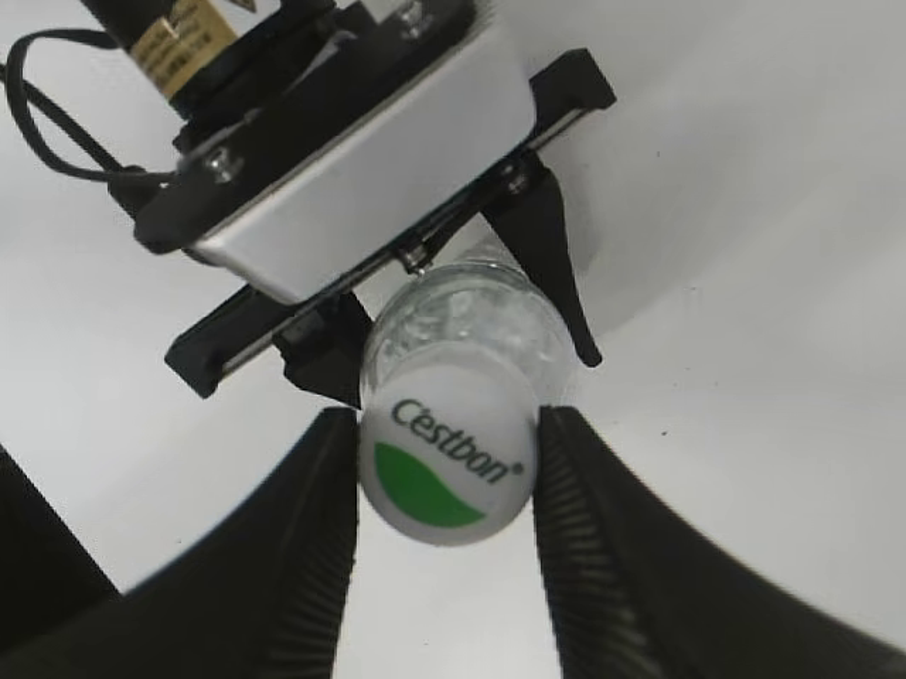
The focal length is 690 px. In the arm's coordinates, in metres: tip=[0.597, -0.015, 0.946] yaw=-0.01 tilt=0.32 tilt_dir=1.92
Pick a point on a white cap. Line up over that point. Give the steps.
White cap: pixel (446, 453)
Going straight down, the gripper lands at: (450, 459)
Gap right in the image ≈ 0.000 m
Gap up in the image ≈ 0.005 m
Image right, in the arm's axes = (cos(yaw), sin(yaw)) = (cos(-0.01), sin(-0.01)) = (1.000, -0.010)
Image up, in the arm's axes = (-sin(yaw), cos(yaw)) = (0.010, 1.000)
Move = gap right × image right + gap up × image up = 0.000 × (1.000, -0.010) + 0.005 × (0.010, 1.000) = (0.000, 0.005) m
New position = tip + move = (0.597, -0.015) + (0.000, 0.005) = (0.597, -0.010) m
Length of the move = √(0.000² + 0.005²) = 0.005 m
Already lined up (within 0.02 m)? 0.005 < 0.02, so yes
